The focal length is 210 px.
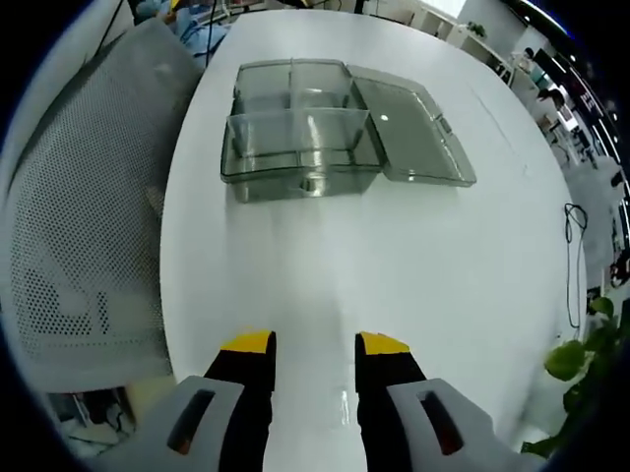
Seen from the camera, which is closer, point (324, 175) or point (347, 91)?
point (324, 175)

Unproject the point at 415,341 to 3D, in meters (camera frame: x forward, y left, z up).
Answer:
(0.149, -0.086, -0.087)

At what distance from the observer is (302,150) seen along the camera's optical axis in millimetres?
184

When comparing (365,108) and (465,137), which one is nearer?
(365,108)

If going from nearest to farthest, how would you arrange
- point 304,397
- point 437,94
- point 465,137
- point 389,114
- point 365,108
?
point 304,397 → point 365,108 → point 389,114 → point 465,137 → point 437,94

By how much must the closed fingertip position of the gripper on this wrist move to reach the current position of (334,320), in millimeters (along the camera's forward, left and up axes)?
(24, -10, 2)

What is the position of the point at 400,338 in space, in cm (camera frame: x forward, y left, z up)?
(15.0, -7.0, -8.1)

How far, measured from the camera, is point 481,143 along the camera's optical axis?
0.230 metres

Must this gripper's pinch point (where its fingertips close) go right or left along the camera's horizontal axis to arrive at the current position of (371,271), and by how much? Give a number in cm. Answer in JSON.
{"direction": "right", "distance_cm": 4.1}

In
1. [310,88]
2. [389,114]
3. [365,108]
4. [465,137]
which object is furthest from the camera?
[465,137]

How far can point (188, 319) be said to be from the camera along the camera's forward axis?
0.138m

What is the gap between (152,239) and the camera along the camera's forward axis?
15.8cm

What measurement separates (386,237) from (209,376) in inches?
6.29

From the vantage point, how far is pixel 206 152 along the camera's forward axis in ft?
0.582

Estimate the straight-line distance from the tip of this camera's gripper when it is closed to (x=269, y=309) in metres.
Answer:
0.046

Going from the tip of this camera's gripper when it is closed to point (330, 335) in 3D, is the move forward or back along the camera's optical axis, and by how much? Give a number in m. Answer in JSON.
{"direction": "forward", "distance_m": 0.021}

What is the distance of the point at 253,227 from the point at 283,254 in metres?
0.033

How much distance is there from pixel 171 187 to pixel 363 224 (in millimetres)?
186

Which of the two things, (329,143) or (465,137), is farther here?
(465,137)

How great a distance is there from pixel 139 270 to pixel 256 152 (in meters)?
0.156

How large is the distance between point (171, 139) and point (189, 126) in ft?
0.134

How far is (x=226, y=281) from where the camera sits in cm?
15.0

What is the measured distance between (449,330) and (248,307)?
0.590 feet

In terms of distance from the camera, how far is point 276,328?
5.68 inches

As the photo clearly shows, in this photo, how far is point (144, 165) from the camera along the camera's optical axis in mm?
166

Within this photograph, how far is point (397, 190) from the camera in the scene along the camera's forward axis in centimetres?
18.4

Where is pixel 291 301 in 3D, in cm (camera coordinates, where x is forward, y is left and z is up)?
(15.1, 1.8, -4.5)
